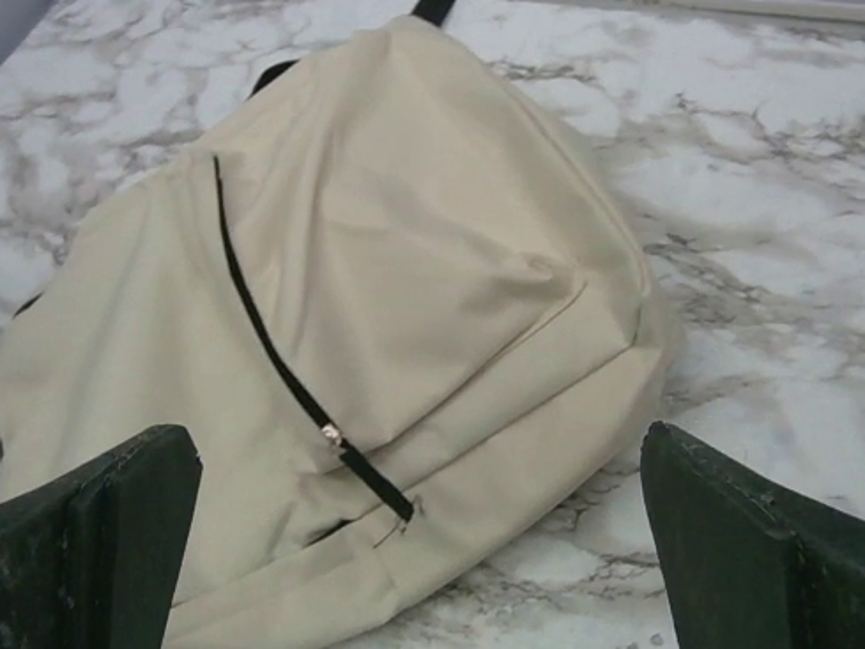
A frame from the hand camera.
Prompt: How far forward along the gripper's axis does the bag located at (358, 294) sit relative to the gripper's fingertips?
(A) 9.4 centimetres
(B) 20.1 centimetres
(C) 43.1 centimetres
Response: (B)

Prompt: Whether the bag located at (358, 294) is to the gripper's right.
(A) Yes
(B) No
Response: (B)

